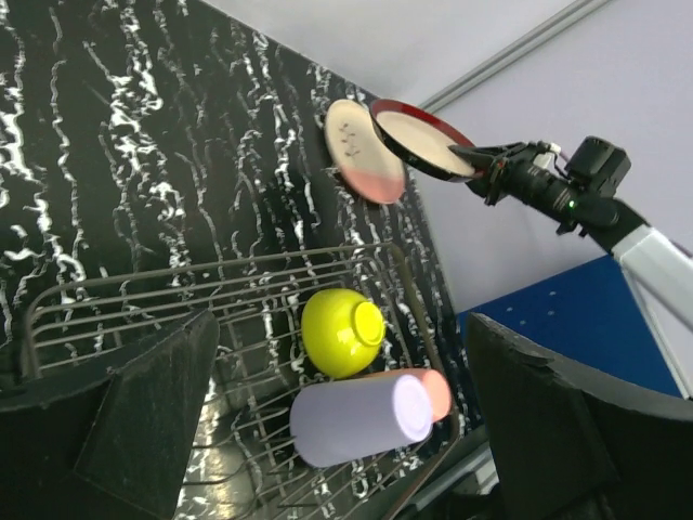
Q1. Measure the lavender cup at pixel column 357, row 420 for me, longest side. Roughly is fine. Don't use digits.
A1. one hundred forty-seven millimetres

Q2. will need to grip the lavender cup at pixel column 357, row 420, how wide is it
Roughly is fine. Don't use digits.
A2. seventy-three millimetres

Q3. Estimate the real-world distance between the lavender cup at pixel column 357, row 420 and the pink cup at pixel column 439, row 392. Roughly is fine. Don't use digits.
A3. one hundred nineteen millimetres

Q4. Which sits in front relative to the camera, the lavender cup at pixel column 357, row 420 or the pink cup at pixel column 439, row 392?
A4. the lavender cup

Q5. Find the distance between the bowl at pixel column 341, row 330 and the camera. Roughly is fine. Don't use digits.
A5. four hundred seventy-six millimetres

